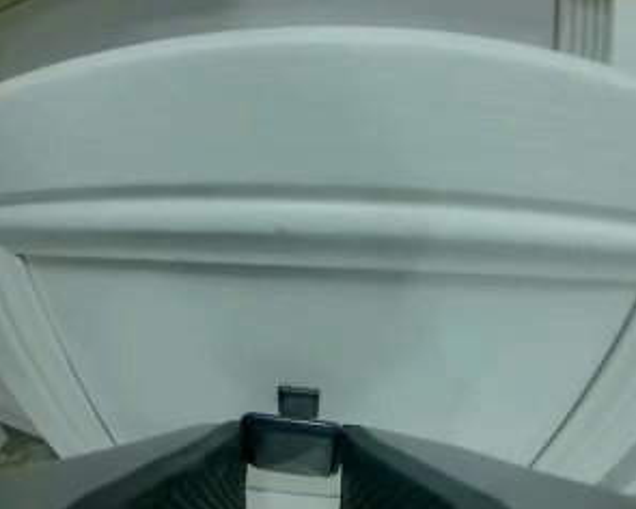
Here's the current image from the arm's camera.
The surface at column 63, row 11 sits 16.6 cm from the camera.
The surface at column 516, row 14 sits 15.9 cm from the camera.
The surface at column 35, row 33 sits 17.2 cm from the camera.
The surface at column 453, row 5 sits 16.1 cm from the camera.
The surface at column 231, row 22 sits 17.3 cm from the camera.
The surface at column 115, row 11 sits 16.9 cm from the camera.
